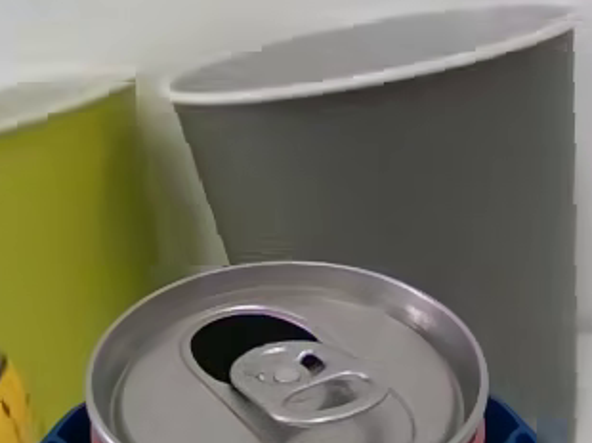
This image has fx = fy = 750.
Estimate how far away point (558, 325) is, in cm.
34.5
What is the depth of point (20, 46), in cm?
51.7
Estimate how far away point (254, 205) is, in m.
0.324
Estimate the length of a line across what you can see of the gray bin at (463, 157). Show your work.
Real size ≈ 16.4 cm
Edge pixels: (219, 231), (573, 228)
Size in pixels = √((573 − 219)² + (231 − 228)²) = 354 px
